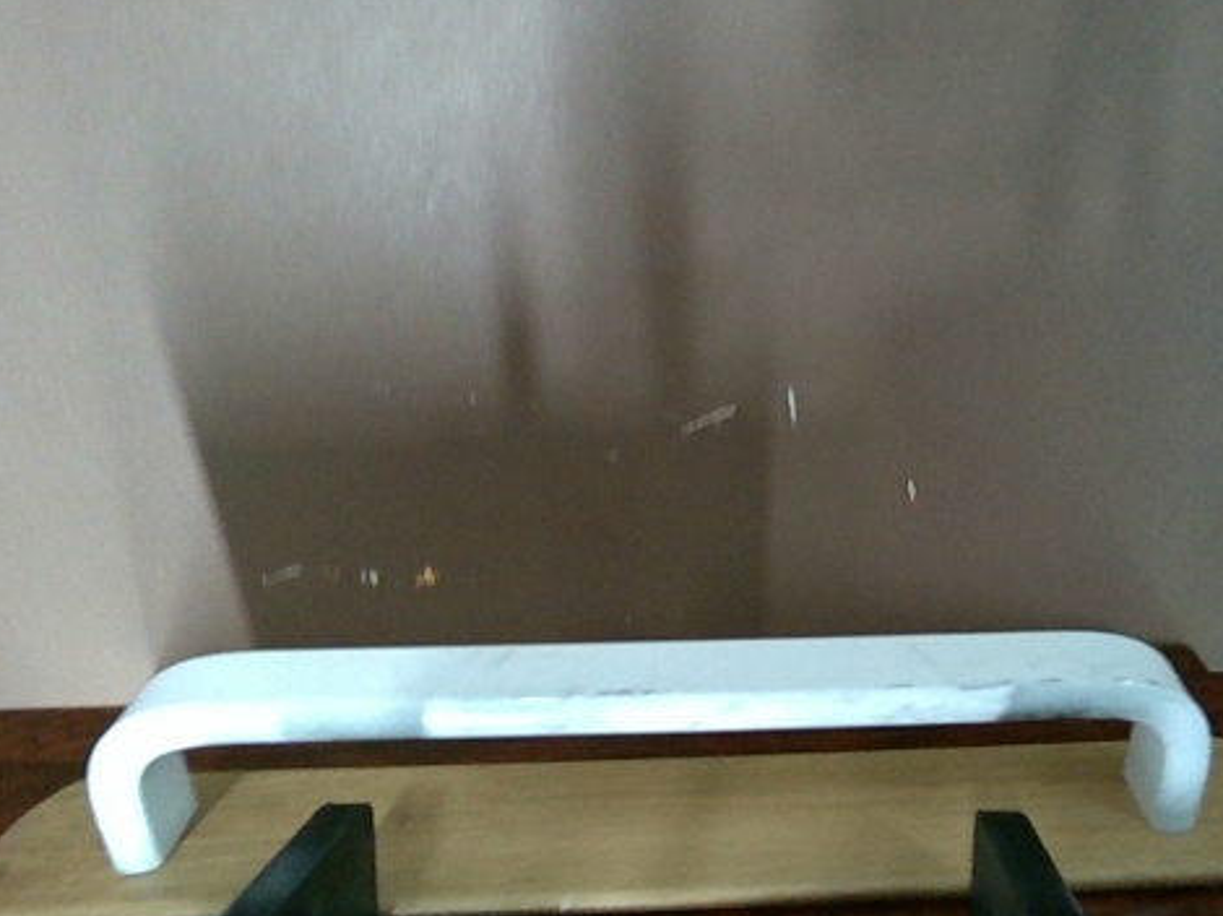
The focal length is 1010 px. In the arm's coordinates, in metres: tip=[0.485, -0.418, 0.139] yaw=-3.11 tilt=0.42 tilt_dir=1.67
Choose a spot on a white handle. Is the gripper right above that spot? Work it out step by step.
White handle: at (649, 688)
Going straight down, the gripper lands at: (682, 419)
Gap right in the image: about -0.004 m
Gap up in the image: about 0.015 m (measured parallel to the ground, though from here the point appears below the landing spot)
Image right, in the arm's axes = (cos(yaw), sin(yaw)) = (cos(-3.11), sin(-3.11)) = (-1.000, -0.032)
Image up, in the arm's axes = (-sin(yaw), cos(yaw)) = (0.032, -1.000)
Move = gap right * image right + gap up * image up = -0.004 * (-1.000, -0.032) + 0.015 * (0.032, -1.000) = (0.004, -0.015) m
Target = tip + move = (0.485, -0.418) + (0.004, -0.015) = (0.489, -0.433) m
Length of the move = sqrt(0.004^2 + (-0.015)^2) = 0.016 m
Lined up (within 0.02 m)? 0.016 < 0.02, so yes
